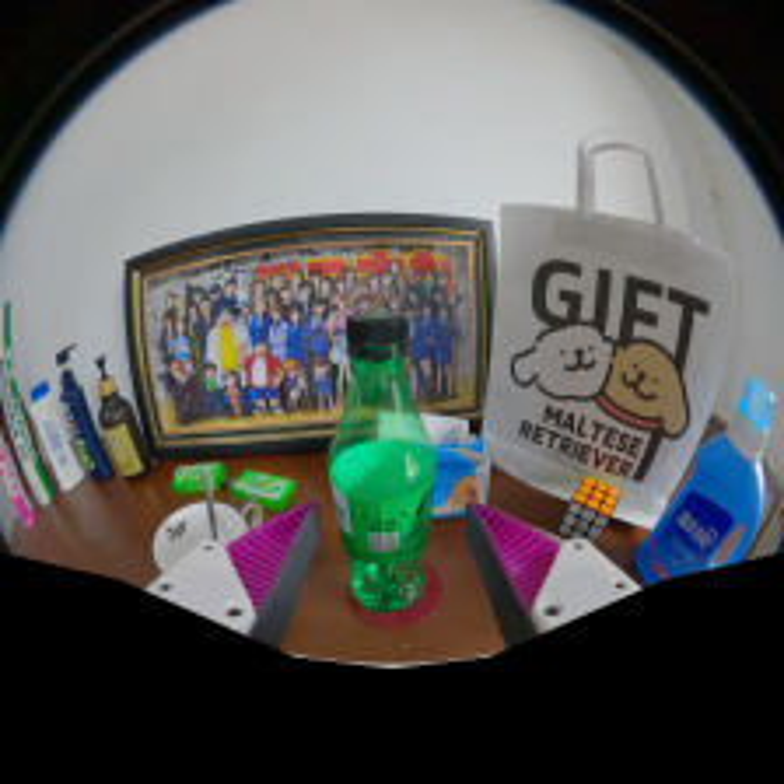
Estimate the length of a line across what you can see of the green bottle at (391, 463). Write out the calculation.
Physical size ≈ 5.7 cm
Edges: (330, 463), (435, 463)
Size in pixels = 435 - 330 = 105 px
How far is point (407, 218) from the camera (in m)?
0.398
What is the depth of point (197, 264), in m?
0.373
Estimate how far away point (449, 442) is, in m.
0.334
